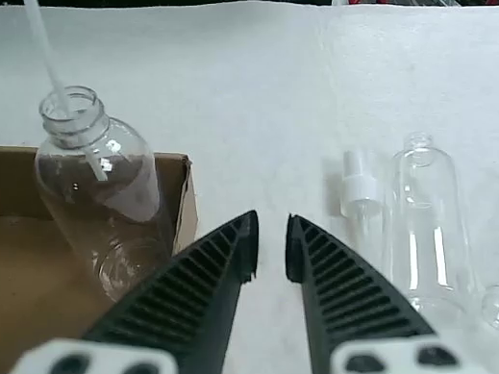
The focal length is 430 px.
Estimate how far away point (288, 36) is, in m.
0.380
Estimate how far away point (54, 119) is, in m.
0.128
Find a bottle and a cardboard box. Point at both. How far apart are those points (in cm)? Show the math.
Bottle: at (112, 217), depth ≈ 15.5 cm
Cardboard box: at (33, 294), depth ≈ 21.2 cm
Gap in the image plane ≈ 7.6 cm
Depth gap = 21.2 - 15.5 = 5.7 cm
Straight-line distance = sqrt(gap in the image plane^2 + depth gap^2) = sqrt(7.6^2 + 5.7^2) = 9.5 cm
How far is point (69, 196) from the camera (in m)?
0.144
